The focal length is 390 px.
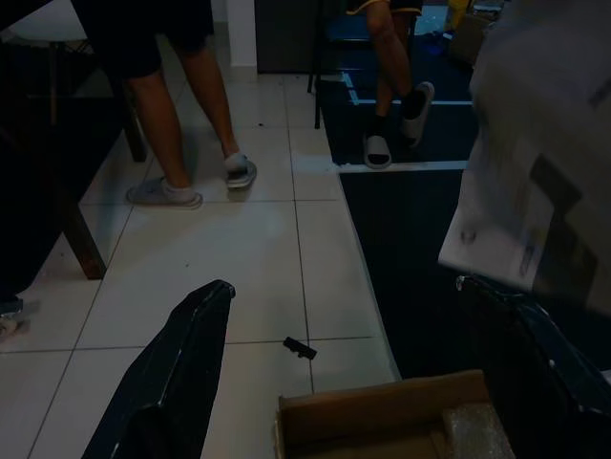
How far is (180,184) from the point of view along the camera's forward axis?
118.7cm

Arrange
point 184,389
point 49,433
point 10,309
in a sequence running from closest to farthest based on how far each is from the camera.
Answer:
point 184,389 → point 49,433 → point 10,309

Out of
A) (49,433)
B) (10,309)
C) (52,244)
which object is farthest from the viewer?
(52,244)

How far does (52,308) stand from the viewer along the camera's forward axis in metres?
0.942

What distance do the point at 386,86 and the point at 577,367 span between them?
147.4 cm

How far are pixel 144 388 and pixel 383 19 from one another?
4.358 feet

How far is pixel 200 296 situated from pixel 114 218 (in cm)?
122.2

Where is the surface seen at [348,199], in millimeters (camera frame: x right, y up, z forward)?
(131, 106, 1284)

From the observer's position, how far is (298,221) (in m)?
1.204

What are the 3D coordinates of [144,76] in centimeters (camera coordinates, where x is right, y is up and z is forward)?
(-41.6, 39.3, 97.3)

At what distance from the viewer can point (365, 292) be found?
1.017 m

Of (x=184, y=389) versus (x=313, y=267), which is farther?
(x=313, y=267)

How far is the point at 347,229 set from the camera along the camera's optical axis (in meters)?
1.185

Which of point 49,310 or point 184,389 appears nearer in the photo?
point 184,389

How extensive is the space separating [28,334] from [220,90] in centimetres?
80.8

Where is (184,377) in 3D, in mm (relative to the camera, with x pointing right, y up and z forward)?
(-24, -28, 75)

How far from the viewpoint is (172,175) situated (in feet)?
3.805

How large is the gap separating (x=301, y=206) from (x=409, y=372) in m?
0.608

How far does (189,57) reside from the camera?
109.6cm

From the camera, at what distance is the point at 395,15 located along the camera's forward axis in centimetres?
127.8

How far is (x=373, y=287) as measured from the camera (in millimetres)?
1028

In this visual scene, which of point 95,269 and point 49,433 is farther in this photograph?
point 95,269

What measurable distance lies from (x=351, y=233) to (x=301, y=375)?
1.524ft
